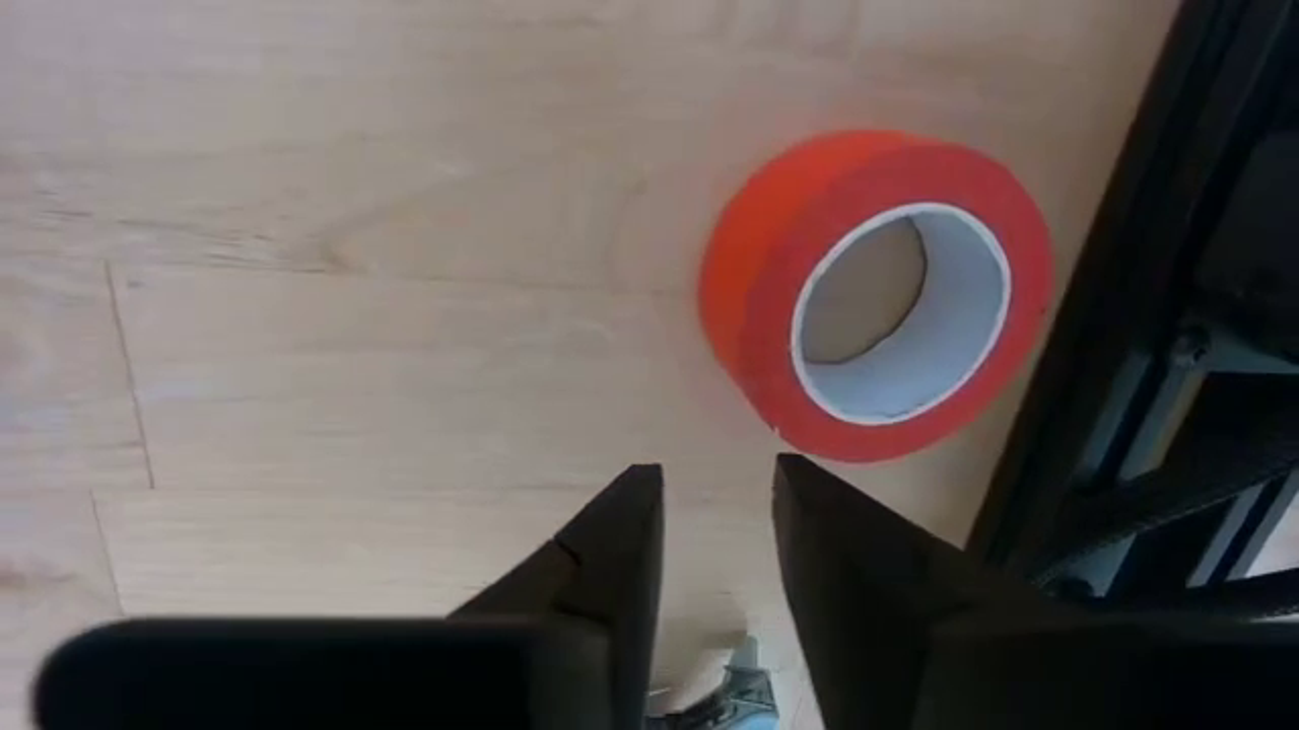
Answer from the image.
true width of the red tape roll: 6.4 cm.
